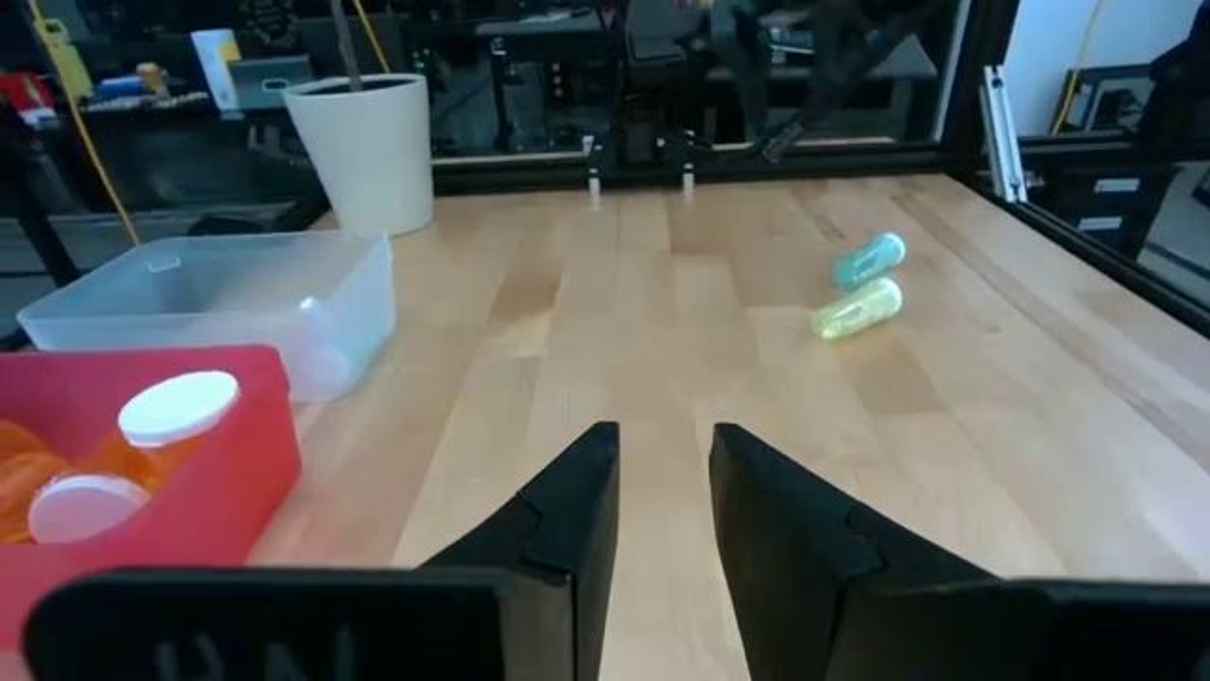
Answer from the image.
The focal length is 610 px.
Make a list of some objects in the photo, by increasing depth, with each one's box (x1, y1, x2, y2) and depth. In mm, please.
1. red plastic bin: [0, 346, 301, 649]; 235 mm
2. orange pill bottle: [79, 371, 240, 494]; 242 mm
3. orange pill bottle: [0, 420, 49, 460]; 286 mm
4. clear plastic container: [17, 233, 395, 401]; 334 mm
5. teal translucent bottle: [811, 278, 904, 340]; 386 mm
6. teal translucent bottle: [834, 233, 906, 291]; 442 mm
7. white plant pot: [284, 74, 433, 236]; 537 mm

